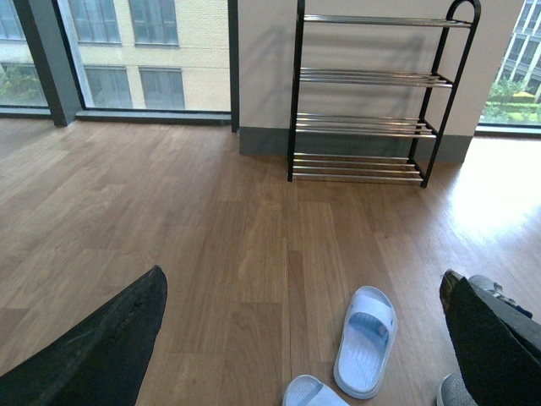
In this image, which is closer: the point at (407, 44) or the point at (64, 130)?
the point at (407, 44)
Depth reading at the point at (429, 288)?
77.0 cm
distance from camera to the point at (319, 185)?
116.4 cm
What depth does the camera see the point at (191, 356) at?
62.4 cm
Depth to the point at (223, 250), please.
87.1 cm
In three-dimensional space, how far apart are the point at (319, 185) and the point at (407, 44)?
58.9 cm
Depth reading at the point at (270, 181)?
118.5 cm
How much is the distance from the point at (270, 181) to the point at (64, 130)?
110.7 cm
